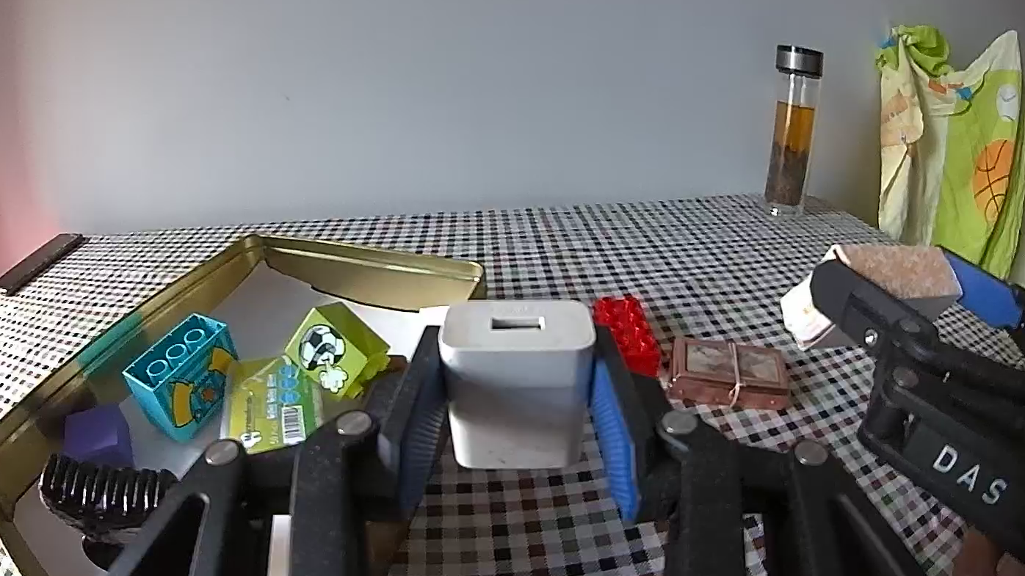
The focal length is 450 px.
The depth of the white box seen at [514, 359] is 4.0 in.
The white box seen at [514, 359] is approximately 1.4 in in width.
